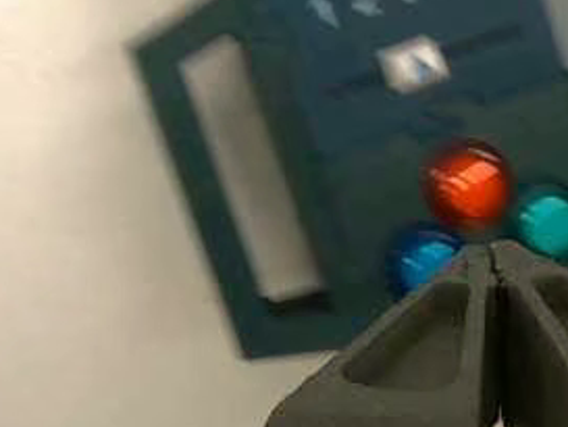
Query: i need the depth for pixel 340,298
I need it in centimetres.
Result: 33.1
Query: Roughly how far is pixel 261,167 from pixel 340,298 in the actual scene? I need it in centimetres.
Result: 7.2
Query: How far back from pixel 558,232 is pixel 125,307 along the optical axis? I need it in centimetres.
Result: 8.7
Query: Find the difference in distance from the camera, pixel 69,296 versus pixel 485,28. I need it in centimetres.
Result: 9.0
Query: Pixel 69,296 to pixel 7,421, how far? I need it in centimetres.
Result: 5.9
